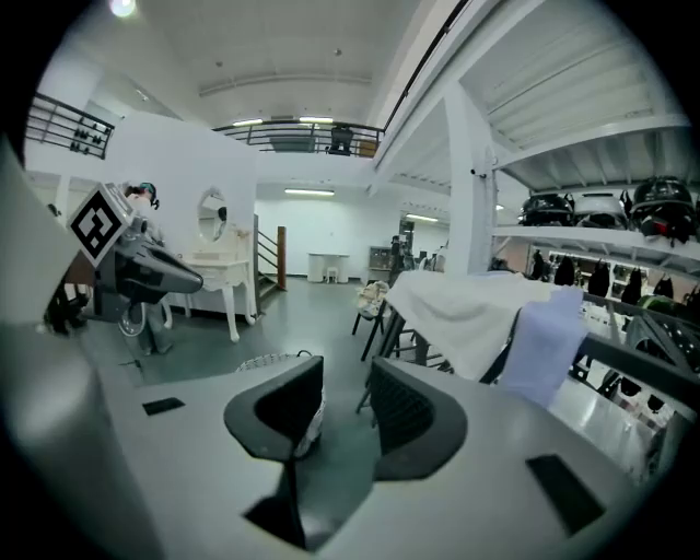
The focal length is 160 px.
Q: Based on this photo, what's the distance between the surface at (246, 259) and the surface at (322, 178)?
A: ~2.82 m
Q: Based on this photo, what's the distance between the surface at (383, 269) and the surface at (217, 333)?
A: ~3.99 m
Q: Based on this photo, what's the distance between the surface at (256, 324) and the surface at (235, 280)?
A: ~0.62 m
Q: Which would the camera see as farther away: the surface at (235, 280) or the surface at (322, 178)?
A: The surface at (322, 178)
